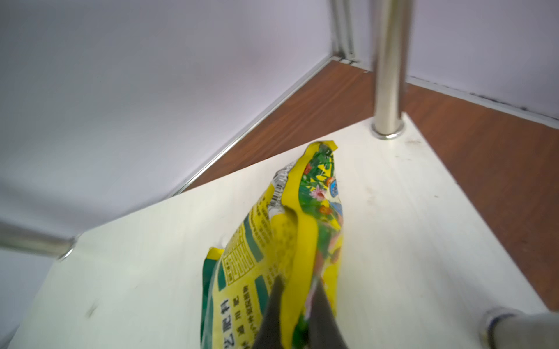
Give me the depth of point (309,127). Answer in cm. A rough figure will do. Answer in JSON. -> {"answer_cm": 34}
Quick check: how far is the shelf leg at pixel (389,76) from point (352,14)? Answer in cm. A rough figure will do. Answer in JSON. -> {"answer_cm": 26}
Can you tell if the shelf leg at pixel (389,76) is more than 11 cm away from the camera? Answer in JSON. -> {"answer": true}
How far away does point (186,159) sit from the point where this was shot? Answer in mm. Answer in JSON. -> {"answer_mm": 335}
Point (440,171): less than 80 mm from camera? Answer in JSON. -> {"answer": false}
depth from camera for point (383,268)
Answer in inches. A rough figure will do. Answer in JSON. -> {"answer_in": 5}
